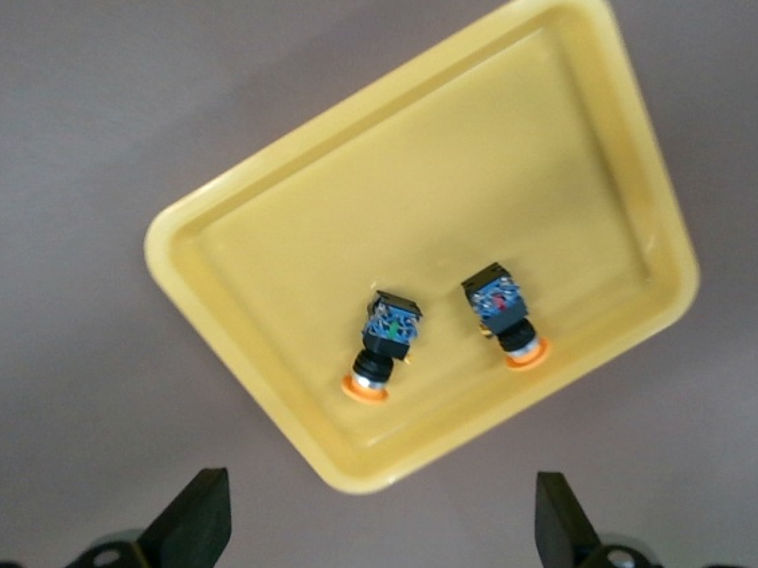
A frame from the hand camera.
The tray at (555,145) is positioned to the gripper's right.
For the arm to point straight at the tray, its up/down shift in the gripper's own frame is 141 millimeters up.
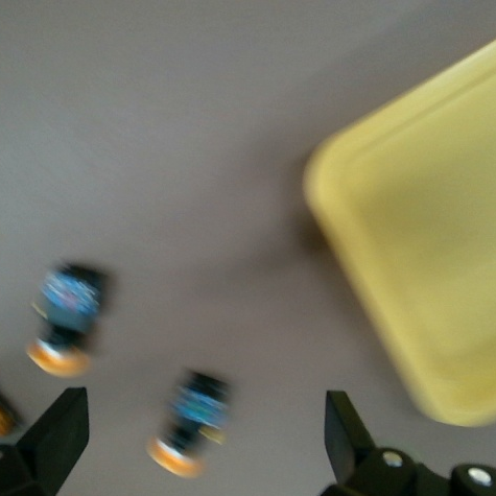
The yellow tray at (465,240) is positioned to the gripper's right.
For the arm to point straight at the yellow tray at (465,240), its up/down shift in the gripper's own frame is 51 millimeters up.
